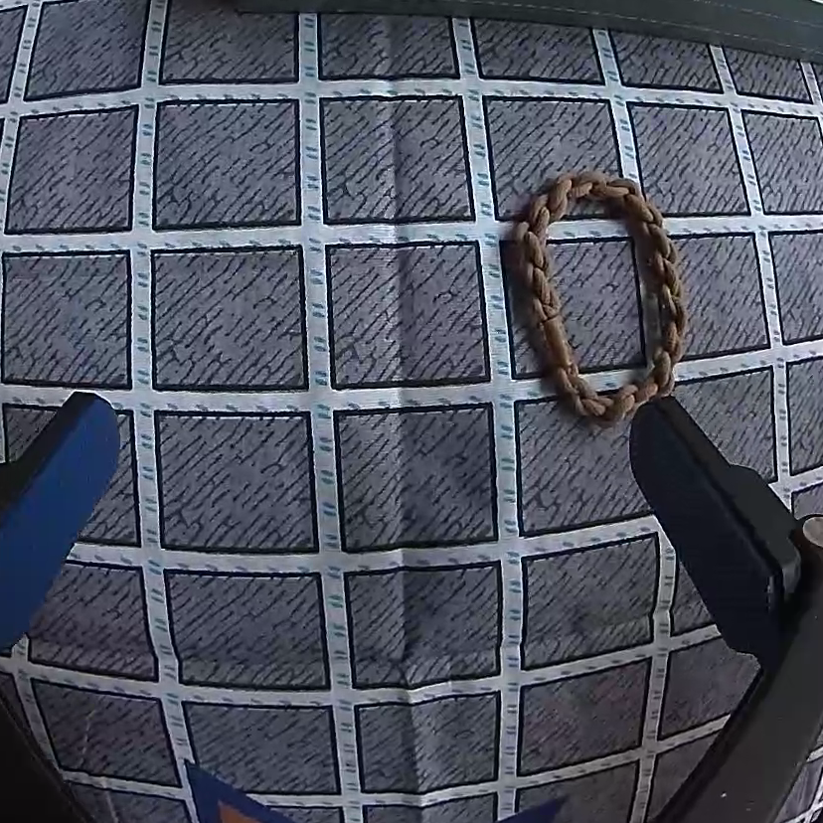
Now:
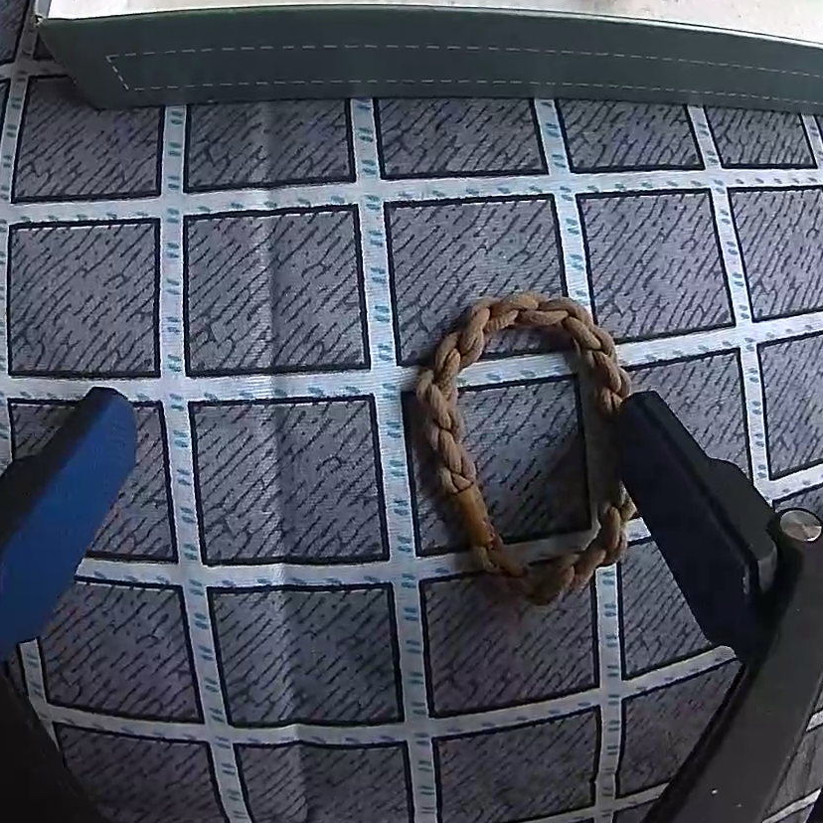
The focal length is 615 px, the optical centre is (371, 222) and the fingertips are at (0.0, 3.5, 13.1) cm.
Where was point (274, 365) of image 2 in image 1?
[398, 216]
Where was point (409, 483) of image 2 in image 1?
[506, 315]
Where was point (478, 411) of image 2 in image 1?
[558, 260]
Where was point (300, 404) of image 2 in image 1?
[420, 247]
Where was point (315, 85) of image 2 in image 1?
[428, 2]
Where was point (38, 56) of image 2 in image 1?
out of view
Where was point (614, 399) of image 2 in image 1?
[665, 262]
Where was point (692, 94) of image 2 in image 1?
[714, 34]
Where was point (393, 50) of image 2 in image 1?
out of view
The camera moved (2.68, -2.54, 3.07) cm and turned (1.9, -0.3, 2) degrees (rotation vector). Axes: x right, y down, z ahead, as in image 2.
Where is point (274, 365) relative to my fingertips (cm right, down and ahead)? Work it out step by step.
Same point in image 1: (398, 216)
Lens distortion: small
With the camera's turn undone = (398, 216) rotated by (-1.9, 0.3, -2) degrees = (401, 235)
Parallax in y = 235 - 365 = -130 px
Pixels from centre = 235 - 222 = 13 px
Depth = (focal length * move down - pixels from centre * move ahead) / parallax = (615 * (-2.54) - 13 * 3.07) / (-130) = (-1562.1 - 39.91) / (-130) = -1602.01 / (-130) = 12.3 cm
Right of the camera = (x - centre x) * depth / focal length = (274 - 371) * 12.3 / 615 = -1.9 cm
Down from the camera = (y - centre y) * depth / focal length = (365 - 222) * 12.3 / 615 = 2.9 cm
Offset = (right, down, depth) - fingertips = (-1.9, 2.9, 12.3) - (0.0, 3.5, 13.1) = (-1.9, -0.6, -0.8) cm
Would the fingertips close on that exact spot? yes
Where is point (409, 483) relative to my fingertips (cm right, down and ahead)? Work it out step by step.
Same point in image 1: (506, 315)
Lens distortion: too large to triangulate
Depth by eye ~ 11.4 cm
Right of the camera ~ 0.7 cm
Down from the camera ~ 5.2 cm
Offset = (right, down, depth) - fingertips = (0.7, 5.2, 11.4) - (0.0, 3.5, 13.1) = (0.7, 1.7, -1.7) cm
Would the fingertips close on that exact spot? maybe
